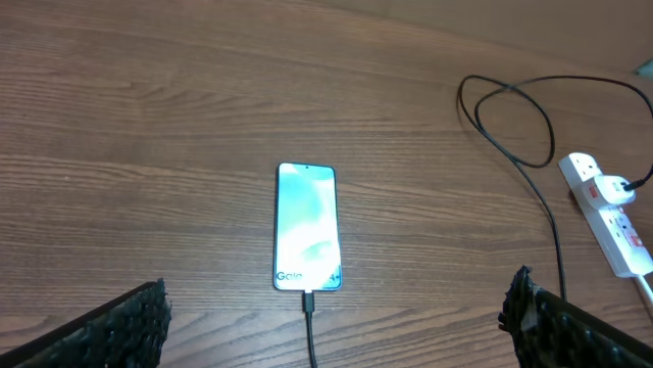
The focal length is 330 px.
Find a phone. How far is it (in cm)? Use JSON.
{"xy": [307, 239], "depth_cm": 38.5}
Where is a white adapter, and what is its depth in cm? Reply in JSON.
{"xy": [602, 195], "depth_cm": 49.7}
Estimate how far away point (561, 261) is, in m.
0.475
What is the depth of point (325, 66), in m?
0.536
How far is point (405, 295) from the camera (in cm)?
39.0
